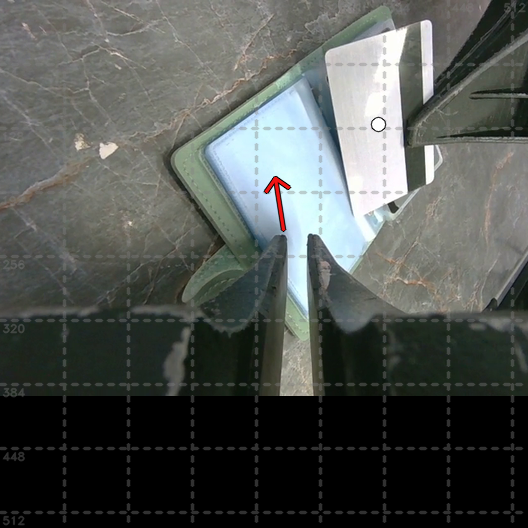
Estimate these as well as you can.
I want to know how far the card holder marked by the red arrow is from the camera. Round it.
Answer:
Somewhere near 15 centimeters.
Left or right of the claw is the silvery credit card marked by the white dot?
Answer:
Pretty sure it's right.
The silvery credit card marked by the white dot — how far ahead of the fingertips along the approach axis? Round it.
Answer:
That'd be 6 centimeters.
